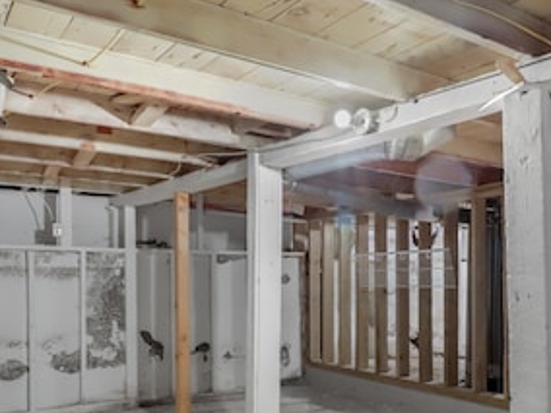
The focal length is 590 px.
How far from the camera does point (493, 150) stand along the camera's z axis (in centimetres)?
355

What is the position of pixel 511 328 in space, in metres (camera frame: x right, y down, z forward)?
(0.78, 0.40, 1.83)

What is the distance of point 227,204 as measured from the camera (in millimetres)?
6321

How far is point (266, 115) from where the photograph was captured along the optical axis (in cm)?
281

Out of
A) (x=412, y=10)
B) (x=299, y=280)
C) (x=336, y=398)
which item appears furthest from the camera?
(x=299, y=280)

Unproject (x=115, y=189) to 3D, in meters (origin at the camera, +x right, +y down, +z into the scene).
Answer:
(-1.39, -0.12, 5.54)

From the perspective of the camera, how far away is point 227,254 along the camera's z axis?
602 centimetres

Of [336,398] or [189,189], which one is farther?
[336,398]

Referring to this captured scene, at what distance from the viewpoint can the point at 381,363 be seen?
5.38 m

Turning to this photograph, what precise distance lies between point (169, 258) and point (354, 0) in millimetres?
4213

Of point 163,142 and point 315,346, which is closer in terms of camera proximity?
point 163,142

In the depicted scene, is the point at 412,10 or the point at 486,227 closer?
the point at 412,10

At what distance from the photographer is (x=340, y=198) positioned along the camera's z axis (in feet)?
16.2

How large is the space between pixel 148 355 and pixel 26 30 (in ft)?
12.7

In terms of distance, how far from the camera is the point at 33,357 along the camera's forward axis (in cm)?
503

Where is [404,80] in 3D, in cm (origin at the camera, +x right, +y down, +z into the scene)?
(54, -51, 245)

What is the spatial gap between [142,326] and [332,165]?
2.87m

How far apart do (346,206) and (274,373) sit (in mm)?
2035

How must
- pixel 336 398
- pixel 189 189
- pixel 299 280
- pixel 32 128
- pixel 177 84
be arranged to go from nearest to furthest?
1. pixel 177 84
2. pixel 32 128
3. pixel 189 189
4. pixel 336 398
5. pixel 299 280

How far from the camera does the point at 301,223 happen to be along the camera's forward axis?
6.74 metres

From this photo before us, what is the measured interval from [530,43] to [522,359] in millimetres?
1023

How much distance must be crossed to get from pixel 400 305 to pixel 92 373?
279cm

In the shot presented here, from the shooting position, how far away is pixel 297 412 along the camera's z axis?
4.90 m
